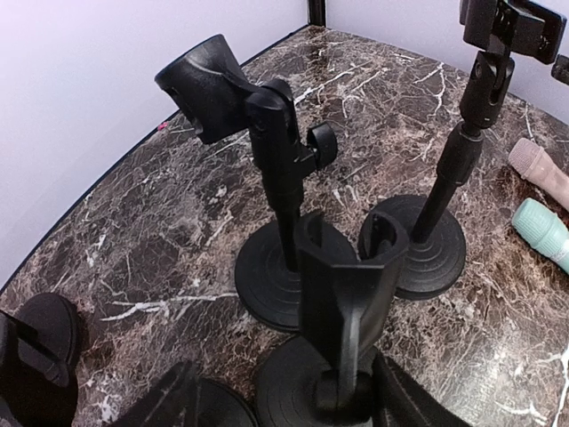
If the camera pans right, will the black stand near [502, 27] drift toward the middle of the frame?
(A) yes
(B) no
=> A
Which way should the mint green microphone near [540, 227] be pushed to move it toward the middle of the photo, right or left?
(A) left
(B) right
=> A
